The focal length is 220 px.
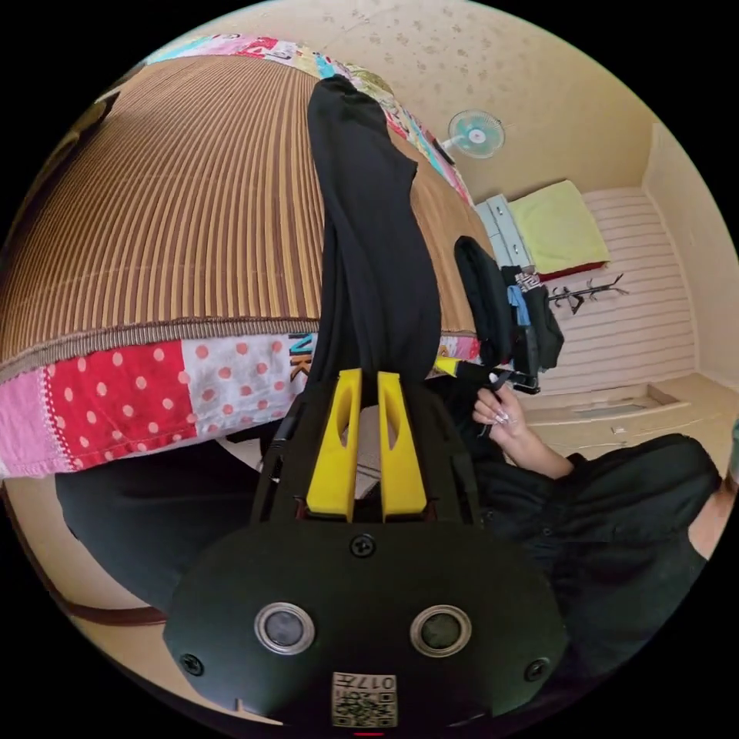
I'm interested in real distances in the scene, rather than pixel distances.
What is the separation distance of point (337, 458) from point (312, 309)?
152 mm

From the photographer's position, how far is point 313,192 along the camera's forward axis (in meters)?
0.20

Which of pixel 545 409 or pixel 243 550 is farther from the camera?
pixel 545 409

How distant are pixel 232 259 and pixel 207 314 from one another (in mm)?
52

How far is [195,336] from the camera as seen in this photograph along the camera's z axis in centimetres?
11.5

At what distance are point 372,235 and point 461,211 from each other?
0.84 m

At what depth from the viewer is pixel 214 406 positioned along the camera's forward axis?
0.14m

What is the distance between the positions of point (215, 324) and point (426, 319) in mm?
260

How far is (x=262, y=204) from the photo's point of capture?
15.5 centimetres

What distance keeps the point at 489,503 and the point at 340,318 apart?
341 millimetres

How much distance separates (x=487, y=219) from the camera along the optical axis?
1.65 meters

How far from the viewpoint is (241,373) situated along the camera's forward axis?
145 mm

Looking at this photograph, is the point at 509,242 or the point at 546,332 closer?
the point at 546,332

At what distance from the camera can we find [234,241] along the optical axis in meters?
0.14

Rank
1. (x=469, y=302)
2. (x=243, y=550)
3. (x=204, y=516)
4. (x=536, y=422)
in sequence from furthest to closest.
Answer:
(x=536, y=422) → (x=469, y=302) → (x=204, y=516) → (x=243, y=550)

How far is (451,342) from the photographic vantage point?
42.7 cm

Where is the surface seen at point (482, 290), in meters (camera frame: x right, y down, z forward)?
(0.302, -0.236, 0.528)

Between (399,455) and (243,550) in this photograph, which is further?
(399,455)

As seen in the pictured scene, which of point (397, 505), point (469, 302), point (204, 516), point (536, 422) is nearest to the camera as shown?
point (397, 505)

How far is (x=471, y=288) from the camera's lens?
21.31 inches

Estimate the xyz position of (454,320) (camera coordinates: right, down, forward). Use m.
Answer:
(0.178, -0.121, 0.446)

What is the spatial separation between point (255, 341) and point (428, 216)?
53.9 cm

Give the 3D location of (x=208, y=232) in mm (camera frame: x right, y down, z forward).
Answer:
(-130, -114, 120)
